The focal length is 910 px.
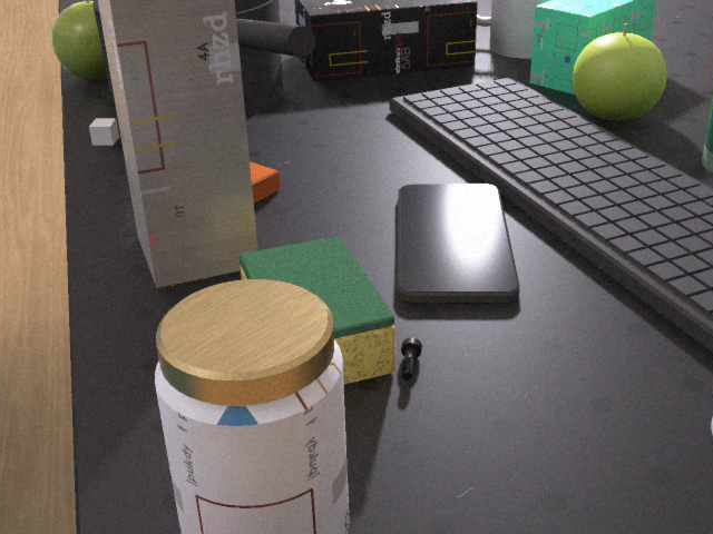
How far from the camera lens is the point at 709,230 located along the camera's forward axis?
1.957ft

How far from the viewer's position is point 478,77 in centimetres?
91.9

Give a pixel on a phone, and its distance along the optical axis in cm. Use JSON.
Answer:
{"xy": [453, 246], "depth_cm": 60.3}

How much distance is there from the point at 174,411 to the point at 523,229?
364mm

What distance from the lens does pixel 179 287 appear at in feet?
1.91

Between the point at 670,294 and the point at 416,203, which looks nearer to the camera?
the point at 670,294

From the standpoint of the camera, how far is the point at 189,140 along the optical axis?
543 millimetres

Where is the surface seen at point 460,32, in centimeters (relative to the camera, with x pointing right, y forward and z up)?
(10.6, 92.8, 24.0)

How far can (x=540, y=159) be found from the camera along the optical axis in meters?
0.70

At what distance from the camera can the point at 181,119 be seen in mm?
534

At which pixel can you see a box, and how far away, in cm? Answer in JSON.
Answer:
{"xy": [576, 30], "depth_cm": 83.9}

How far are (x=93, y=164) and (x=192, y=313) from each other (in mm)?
444

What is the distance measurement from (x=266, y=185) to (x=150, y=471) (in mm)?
297

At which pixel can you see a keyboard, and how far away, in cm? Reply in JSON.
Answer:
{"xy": [599, 198], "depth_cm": 63.9}

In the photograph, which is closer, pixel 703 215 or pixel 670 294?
pixel 670 294

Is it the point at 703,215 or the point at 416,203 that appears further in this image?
the point at 416,203

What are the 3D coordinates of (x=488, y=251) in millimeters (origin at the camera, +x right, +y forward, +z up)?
(87, 595, 10)

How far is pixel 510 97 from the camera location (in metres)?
0.82

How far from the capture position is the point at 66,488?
150.3cm

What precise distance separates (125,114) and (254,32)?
188 millimetres
